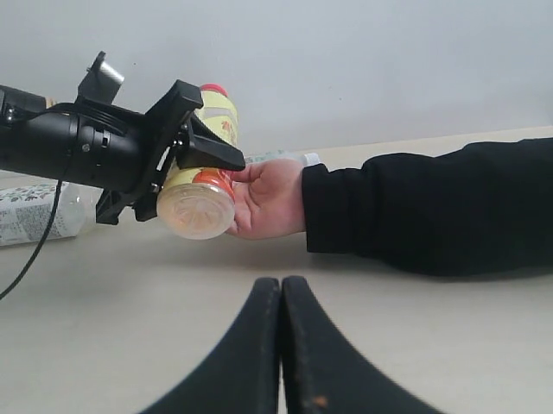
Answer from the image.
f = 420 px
the sleeved forearm at (432,211) left-right offset - 13 cm right
TCP to the sleeved forearm at (432,211) along tool axis - 23 cm
